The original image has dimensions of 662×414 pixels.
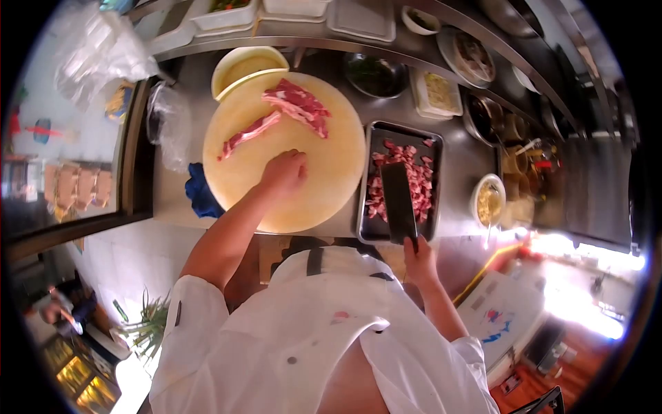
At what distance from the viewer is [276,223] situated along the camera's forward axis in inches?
22.82

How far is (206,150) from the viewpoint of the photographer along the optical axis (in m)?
0.53

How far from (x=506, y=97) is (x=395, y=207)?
27.27 inches

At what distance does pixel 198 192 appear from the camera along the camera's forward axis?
1.871ft

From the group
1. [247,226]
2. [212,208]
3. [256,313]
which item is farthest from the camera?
[212,208]

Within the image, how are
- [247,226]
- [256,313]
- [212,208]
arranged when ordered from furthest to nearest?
[212,208], [247,226], [256,313]

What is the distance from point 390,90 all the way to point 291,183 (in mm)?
452

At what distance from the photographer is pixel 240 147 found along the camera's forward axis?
54.1 centimetres

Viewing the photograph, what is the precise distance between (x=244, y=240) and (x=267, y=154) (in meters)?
0.26

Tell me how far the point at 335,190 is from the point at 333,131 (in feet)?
0.54

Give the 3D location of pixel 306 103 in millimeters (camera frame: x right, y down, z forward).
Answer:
(-47, -255, 532)

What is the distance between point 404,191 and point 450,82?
54.4cm

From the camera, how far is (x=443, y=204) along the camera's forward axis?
26.42 inches

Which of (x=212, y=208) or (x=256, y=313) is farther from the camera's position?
(x=212, y=208)

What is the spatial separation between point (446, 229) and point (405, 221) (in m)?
0.33

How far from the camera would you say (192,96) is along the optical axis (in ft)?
2.33

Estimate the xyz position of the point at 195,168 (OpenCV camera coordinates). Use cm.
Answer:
(-40.7, -9.0, 58.0)

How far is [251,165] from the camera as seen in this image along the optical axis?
0.55 meters

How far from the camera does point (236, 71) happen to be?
57.8 cm

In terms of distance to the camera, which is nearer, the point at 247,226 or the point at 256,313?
the point at 256,313

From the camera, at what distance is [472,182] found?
0.74 metres

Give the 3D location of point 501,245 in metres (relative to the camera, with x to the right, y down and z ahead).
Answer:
(2.133, 0.573, 1.826)
